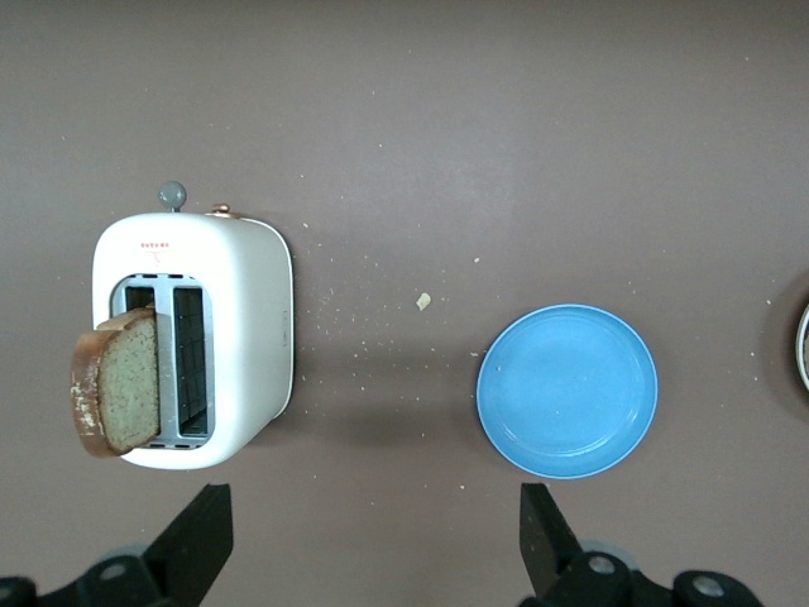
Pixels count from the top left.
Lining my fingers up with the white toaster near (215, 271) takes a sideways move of 15 centimetres to the left.
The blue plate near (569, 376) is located 43 centimetres from the end effector's fingertips.
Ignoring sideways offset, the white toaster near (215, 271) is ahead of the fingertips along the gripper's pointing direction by 24 centimetres.
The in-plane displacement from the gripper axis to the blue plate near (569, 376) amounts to 19 centimetres to the right and 5 centimetres down.
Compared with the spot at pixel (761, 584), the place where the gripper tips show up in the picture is higher.
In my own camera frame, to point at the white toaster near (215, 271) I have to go up.
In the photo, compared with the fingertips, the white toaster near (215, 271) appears higher.
